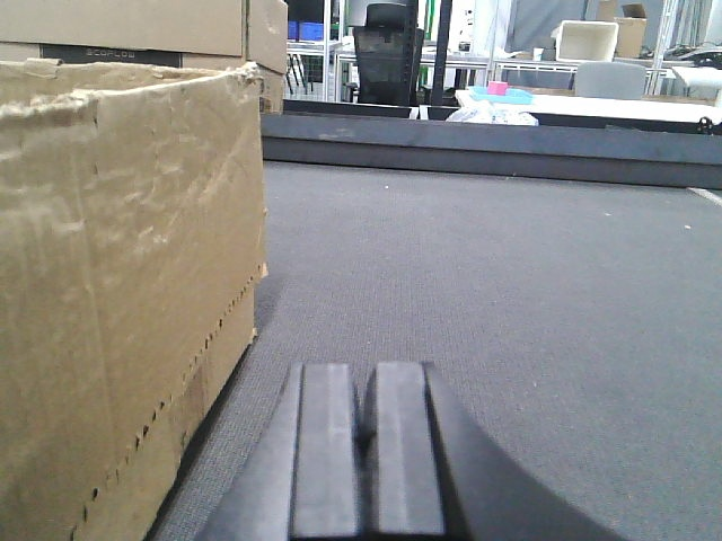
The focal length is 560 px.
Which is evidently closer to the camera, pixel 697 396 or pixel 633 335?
pixel 697 396

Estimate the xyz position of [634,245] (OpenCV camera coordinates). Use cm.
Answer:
(32.6, -0.9, 66.9)

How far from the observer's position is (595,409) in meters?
0.38

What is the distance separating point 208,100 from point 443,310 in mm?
299

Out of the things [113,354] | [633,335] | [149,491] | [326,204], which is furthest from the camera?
[326,204]

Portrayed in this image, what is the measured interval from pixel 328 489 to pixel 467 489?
0.02 meters

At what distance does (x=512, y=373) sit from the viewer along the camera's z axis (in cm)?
41.1

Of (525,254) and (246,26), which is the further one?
(246,26)

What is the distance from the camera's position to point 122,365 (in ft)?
0.58

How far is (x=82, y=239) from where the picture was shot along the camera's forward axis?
6.00 inches

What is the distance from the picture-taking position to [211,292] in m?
0.33

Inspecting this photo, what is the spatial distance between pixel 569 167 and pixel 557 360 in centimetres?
76.5

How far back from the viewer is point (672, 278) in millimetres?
592

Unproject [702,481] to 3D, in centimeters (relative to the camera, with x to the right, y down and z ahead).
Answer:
(18.9, 12.7, 31.1)

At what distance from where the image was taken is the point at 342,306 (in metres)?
0.49

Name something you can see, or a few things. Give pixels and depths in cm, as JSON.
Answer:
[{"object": "worn tan box", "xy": [124, 259], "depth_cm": 16.9}, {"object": "dark grey tabletop", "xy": [508, 259], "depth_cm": 59.8}]

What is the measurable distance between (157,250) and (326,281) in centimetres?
35.4

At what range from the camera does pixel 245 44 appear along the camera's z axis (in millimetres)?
864
